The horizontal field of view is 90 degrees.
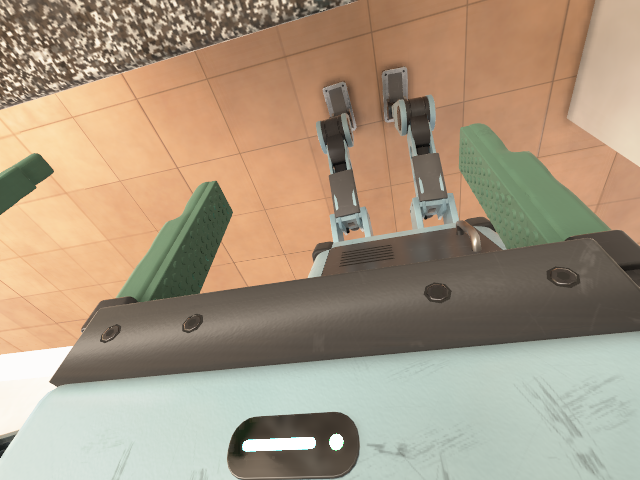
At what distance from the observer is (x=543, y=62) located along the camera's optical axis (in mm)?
1163

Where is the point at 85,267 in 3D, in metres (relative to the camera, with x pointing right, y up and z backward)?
(-1.461, -0.171, -1.987)

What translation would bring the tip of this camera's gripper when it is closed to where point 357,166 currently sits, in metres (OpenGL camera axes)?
(0.165, 0.306, -1.314)

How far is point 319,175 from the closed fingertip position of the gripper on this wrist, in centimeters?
137.9

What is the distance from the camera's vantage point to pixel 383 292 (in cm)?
6.2

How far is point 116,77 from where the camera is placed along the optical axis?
1.254 m

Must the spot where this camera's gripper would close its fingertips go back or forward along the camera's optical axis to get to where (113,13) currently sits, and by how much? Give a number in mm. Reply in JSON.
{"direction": "forward", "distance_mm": 214}

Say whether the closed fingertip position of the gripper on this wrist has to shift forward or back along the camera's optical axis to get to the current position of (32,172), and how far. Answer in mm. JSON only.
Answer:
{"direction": "forward", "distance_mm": 128}

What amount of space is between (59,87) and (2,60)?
63mm

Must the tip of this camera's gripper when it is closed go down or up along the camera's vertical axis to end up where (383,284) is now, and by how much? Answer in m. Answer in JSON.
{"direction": "down", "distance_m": 0.040}

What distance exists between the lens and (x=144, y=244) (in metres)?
1.838

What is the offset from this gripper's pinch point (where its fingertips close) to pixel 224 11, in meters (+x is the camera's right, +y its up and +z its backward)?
(-0.114, 0.226, -0.209)

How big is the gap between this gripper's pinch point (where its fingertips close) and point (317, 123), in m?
0.794

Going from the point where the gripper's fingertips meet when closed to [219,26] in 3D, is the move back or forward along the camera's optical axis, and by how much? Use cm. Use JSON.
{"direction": "forward", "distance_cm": 21.8}

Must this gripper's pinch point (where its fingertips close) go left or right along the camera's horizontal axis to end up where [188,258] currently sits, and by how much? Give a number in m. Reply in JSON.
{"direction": "left", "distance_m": 0.057}

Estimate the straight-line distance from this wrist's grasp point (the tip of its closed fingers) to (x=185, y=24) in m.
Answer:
0.348

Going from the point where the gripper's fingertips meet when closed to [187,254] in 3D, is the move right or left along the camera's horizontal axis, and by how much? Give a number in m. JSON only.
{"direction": "left", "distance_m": 0.057}

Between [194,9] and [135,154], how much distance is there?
4.342ft

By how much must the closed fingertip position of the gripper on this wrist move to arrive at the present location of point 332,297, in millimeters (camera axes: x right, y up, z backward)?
(-4, -42, 85)

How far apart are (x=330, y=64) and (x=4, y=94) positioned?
1.008 metres
